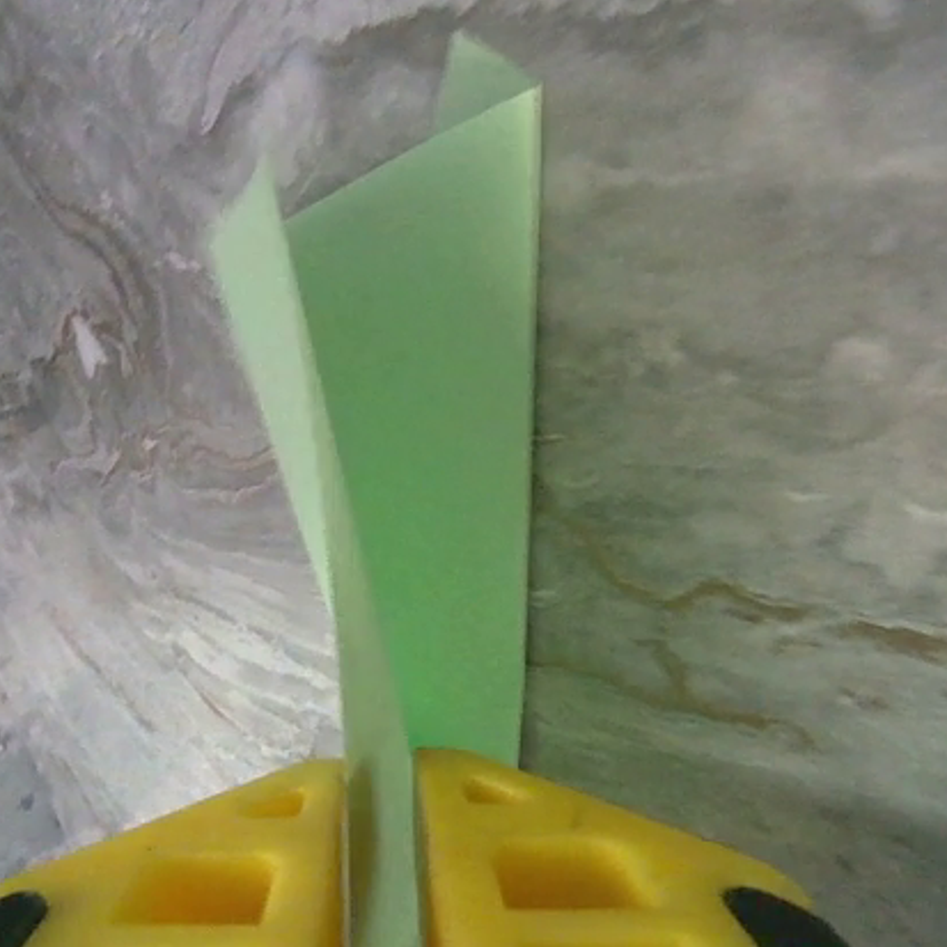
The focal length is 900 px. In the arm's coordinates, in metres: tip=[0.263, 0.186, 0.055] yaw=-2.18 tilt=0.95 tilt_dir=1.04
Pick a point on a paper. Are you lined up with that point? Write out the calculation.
Paper: at (429, 434)
Going straight down, the gripper lands at: (645, 639)
Error right in the image ≈ -0.032 m
Error up in the image ≈ 0.019 m
Image right, in the arm's axes = (cos(yaw), sin(yaw)) = (cos(-2.18), sin(-2.18)) = (-0.572, -0.820)
Image up, in the arm's axes = (-sin(yaw), cos(yaw)) = (0.820, -0.572)
Move = error right × image right + error up × image up = -0.032 × (-0.572, -0.820) + 0.019 × (0.820, -0.572) = (0.034, 0.015) m
New position = tip + move = (0.263, 0.186) + (0.034, 0.015) = (0.297, 0.201) m
Distance to move = √(0.034² + 0.015²) = 0.037 m
Lined up (within 0.02 m)? 0.037 ≥ 0.02, so no
